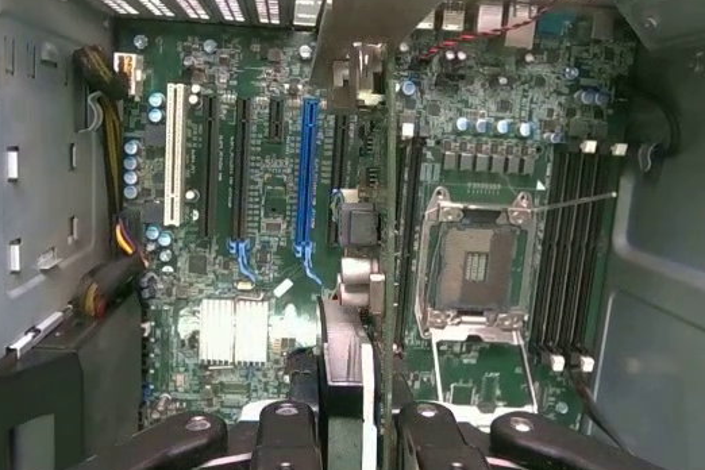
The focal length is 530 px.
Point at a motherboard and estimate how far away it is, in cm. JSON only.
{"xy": [257, 184], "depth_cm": 33.8}
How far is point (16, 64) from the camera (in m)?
0.212
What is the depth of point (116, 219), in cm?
31.6
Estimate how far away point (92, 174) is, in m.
0.304
